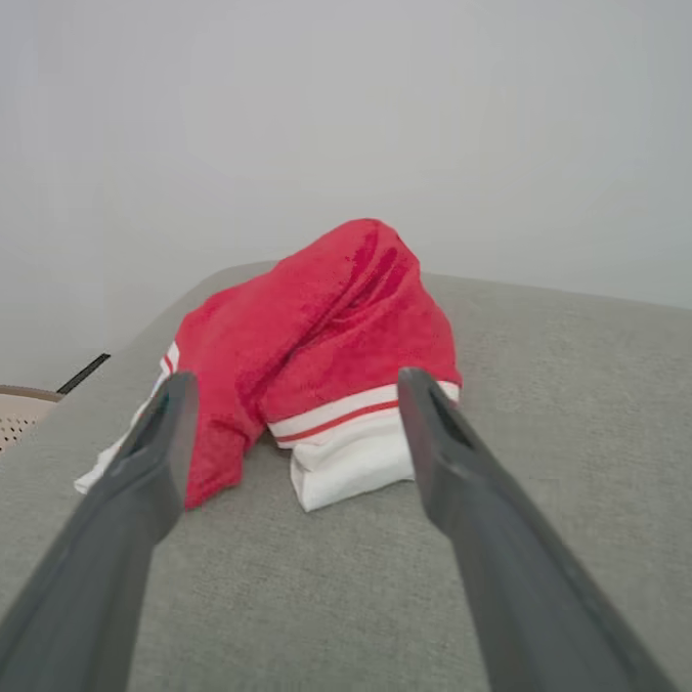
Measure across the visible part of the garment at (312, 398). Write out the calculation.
True span ≈ 13.0 cm
Edge pixels: (271, 270), (344, 496)
Span in the image = sqrt((344 - 271)^2 + (496 - 270)^2) = 237 px
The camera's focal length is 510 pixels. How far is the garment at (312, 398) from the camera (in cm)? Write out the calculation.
Distance from the camera = focal length * true span / span in the image = 510 * 13.0 / 237 = 28.0 cm
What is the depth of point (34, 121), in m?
0.75
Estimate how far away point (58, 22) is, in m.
0.67
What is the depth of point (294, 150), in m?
0.63
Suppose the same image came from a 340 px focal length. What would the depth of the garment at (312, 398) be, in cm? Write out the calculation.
Distance from the camera = focal length * true span / span in the image = 340 * 13.0 / 237 = 18.6 cm
